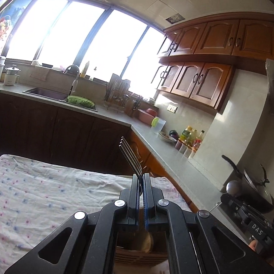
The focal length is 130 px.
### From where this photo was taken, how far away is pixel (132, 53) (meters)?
1.43 m.

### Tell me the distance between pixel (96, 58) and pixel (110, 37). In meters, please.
0.35 m.

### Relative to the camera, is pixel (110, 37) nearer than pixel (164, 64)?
Yes.

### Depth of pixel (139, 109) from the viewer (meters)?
1.41 m.

